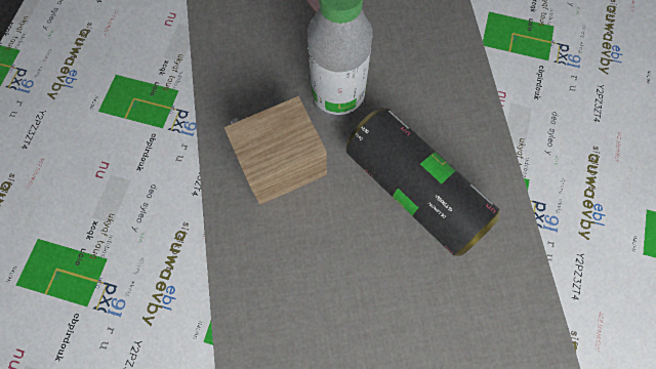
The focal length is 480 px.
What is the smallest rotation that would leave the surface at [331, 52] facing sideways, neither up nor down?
~22°
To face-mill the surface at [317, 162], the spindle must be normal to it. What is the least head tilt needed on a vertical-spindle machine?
~90°
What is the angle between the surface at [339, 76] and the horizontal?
~90°
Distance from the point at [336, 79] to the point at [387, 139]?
~64 mm
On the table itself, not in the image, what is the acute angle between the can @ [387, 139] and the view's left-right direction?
~46°
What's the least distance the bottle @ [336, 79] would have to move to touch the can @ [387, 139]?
~22 mm
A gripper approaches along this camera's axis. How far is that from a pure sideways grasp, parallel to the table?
~72°
